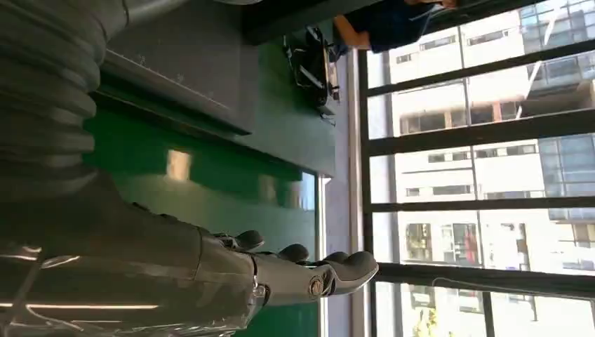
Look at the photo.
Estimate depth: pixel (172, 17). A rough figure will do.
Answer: Depth: 0.32 m.
